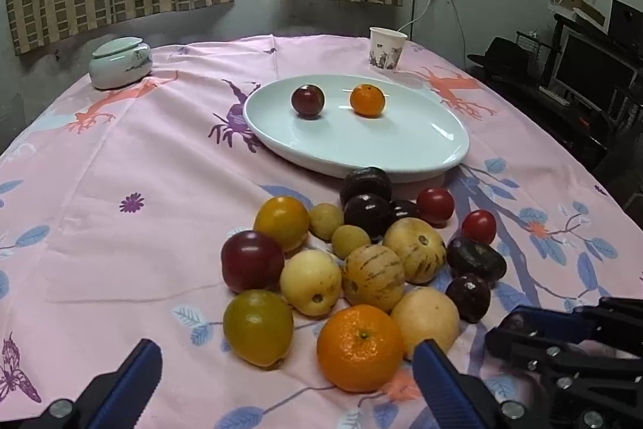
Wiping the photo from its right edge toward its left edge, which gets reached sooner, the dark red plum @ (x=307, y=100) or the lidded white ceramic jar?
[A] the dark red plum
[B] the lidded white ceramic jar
[A] the dark red plum
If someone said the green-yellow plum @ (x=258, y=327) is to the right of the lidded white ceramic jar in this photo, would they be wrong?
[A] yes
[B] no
[B] no
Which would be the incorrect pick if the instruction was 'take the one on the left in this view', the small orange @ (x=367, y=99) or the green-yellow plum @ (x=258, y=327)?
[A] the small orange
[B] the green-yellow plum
[A] the small orange
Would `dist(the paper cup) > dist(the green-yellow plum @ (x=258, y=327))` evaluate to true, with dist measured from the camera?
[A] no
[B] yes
[B] yes
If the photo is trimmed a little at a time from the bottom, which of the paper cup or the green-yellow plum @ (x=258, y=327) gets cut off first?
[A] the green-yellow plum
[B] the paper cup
[A] the green-yellow plum
